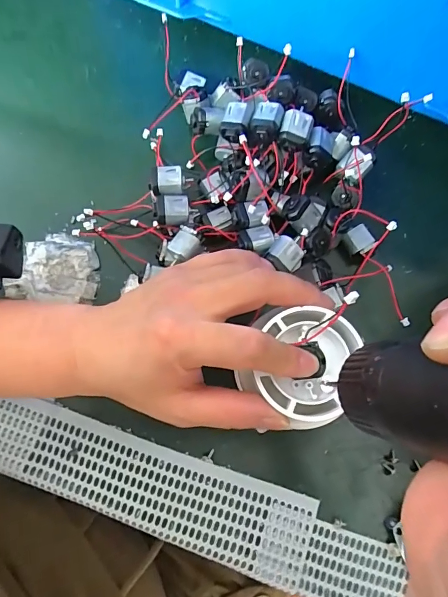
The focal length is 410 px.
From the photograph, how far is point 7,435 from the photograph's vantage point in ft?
0.87

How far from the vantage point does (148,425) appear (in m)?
0.27

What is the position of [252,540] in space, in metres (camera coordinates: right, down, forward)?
(0.018, 0.150, 0.253)

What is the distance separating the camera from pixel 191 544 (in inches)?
9.92

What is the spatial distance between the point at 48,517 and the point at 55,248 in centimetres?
18.7

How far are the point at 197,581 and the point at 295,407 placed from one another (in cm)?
23.4

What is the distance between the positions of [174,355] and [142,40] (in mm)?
270

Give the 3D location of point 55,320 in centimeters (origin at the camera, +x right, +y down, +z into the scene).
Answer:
(-9.3, 1.2, 22.4)

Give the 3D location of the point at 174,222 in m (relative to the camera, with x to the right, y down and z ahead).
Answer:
(-0.032, -0.050, 0.268)

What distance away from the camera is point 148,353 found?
186mm

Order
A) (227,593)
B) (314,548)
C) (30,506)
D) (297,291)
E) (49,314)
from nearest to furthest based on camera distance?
(297,291)
(49,314)
(314,548)
(30,506)
(227,593)

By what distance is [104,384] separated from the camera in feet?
0.68

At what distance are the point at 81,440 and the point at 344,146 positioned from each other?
0.869ft

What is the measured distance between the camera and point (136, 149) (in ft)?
1.08

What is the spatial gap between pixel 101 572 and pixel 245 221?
0.840 feet

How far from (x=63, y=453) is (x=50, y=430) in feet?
0.06

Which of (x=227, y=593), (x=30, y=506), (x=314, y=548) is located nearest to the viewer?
(x=314, y=548)

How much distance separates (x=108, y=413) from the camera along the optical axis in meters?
0.27

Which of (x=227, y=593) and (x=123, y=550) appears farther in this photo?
(x=227, y=593)

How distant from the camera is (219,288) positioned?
0.647 feet

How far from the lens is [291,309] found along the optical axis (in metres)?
0.20

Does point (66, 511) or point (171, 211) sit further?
point (66, 511)

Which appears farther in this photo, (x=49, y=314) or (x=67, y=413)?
(x=67, y=413)
